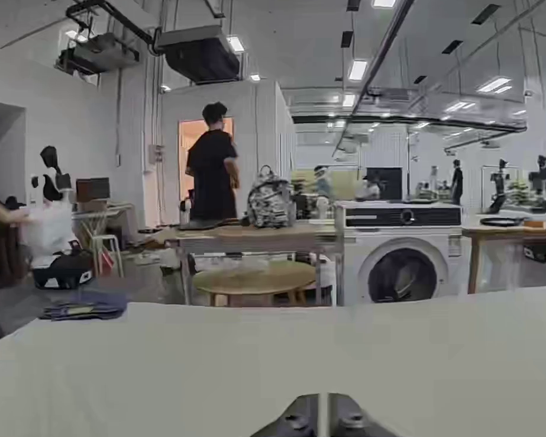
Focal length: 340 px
[request] How far do you reckon the surface at (516,0) is from the surface at (217,9), in m?
[reply] 6.74 m
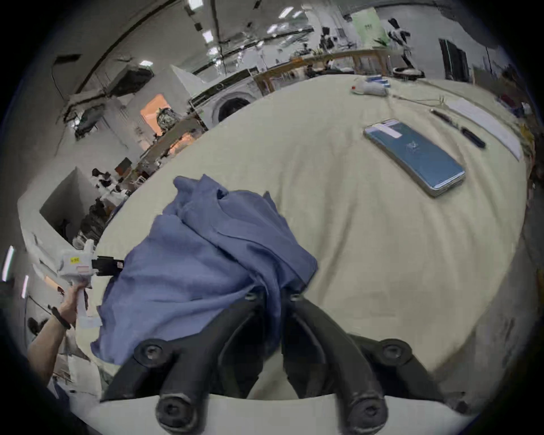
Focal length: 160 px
[request] How far do you reckon the surface at (384,285) is from the surface at (267,128), in m?
[reply] 0.41 m
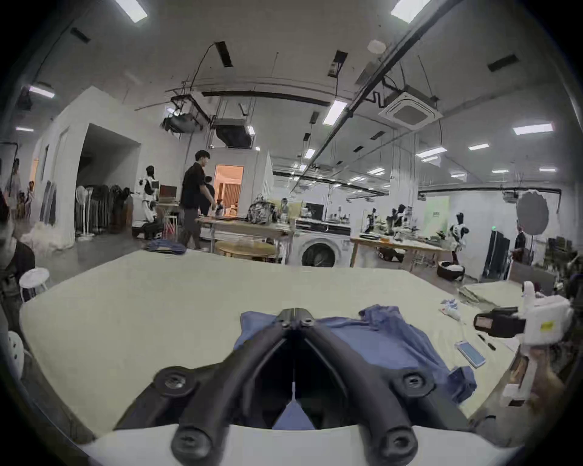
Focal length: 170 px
[request] How far do you reckon the surface at (406,298) is from the surface at (223,243), in m?
[reply] 1.94 m
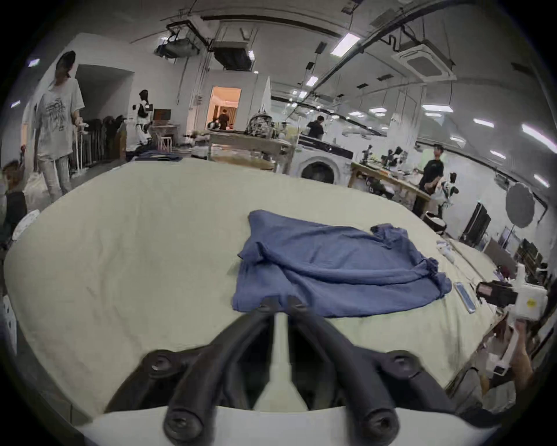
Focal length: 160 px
[request] How far do you reckon the surface at (308,285) is from the surface at (191,164), in m?
[reply] 0.84 m
